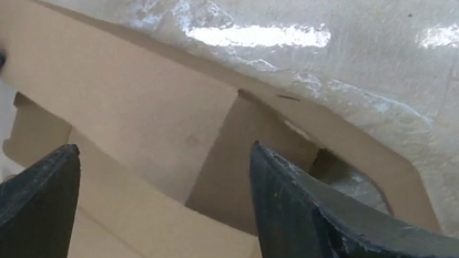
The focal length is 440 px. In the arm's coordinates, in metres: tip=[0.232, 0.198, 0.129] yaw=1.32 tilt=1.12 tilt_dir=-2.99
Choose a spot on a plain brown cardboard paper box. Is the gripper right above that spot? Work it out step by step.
Plain brown cardboard paper box: at (171, 113)
Going straight down, the gripper lands at: (195, 152)
Offset right in the picture ≈ -0.012 m
Offset up in the picture ≈ 0.015 m
Picture right, in the arm's axes = (cos(yaw), sin(yaw)) = (cos(1.32), sin(1.32)) = (0.248, 0.969)
Picture up, in the arm's axes = (-sin(yaw), cos(yaw)) = (-0.969, 0.248)
Move = offset right × picture right + offset up × picture up = -0.012 × (0.248, 0.969) + 0.015 × (-0.969, 0.248) = (-0.018, -0.008) m
New position = tip + move = (0.232, 0.198) + (-0.018, -0.008) = (0.214, 0.190) m
Length of the move = √((-0.018)² + (-0.008)²) = 0.01970 m
Lined up (within 0.02 m)? 0.01970 < 0.02, so yes
